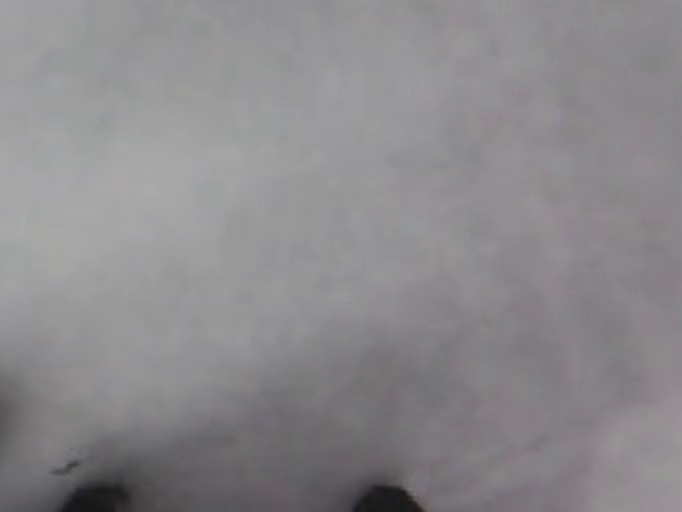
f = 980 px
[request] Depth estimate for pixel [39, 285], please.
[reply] 4.3 in
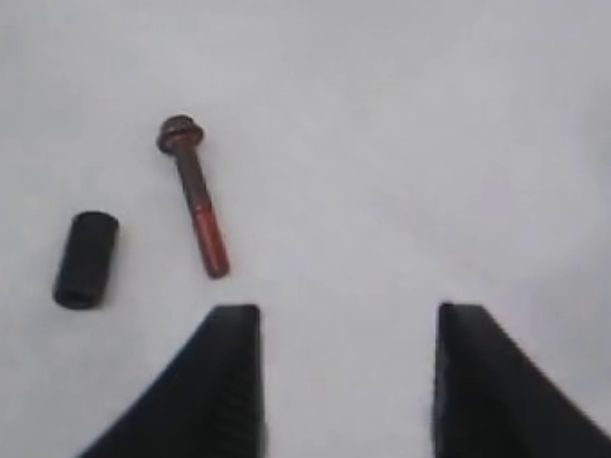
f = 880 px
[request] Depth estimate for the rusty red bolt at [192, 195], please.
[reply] 13.4 in
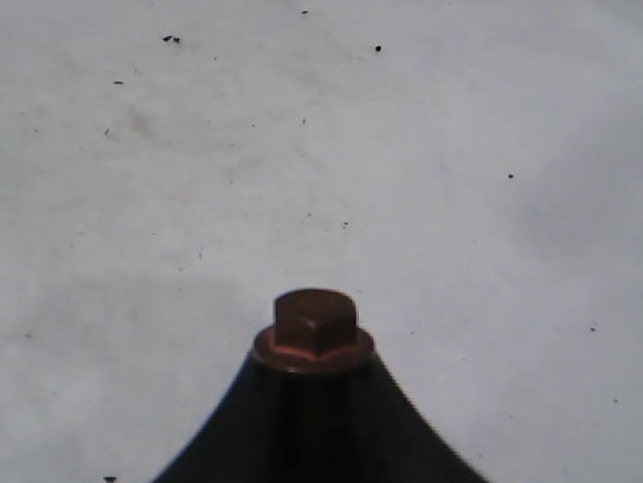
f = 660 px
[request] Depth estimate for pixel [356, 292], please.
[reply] 10.6 in
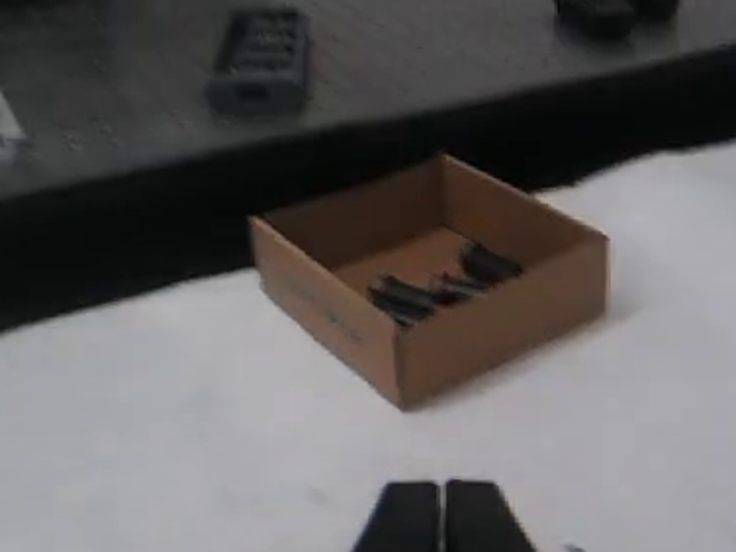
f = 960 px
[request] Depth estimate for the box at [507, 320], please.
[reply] 19.9 in
